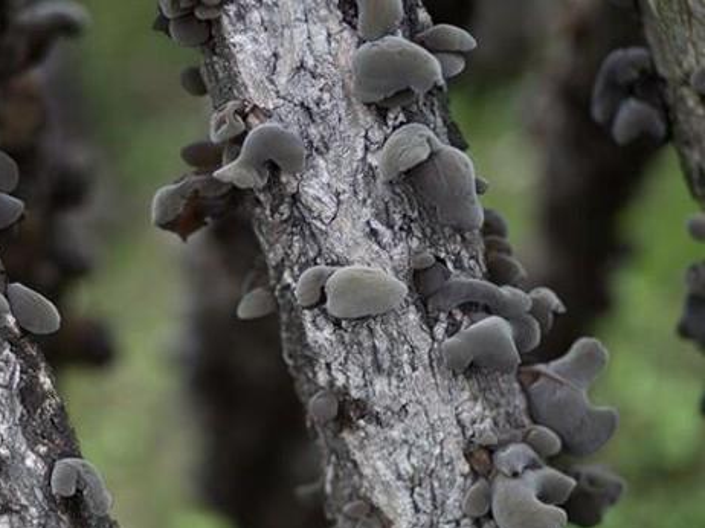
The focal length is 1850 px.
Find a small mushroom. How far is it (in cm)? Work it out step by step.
Pixel: (573, 399)
Edges: (571, 347), (579, 455)
Span in the image = √((579 - 571)² + (455 - 347)²) = 108 px
Physical span ≈ 4.8 cm
Distance = focal length · physical span / span in the image = 1850 · 4.8 / 108 = 82.2 cm
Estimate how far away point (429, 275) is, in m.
0.786
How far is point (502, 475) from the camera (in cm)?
79.0
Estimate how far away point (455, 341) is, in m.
0.781
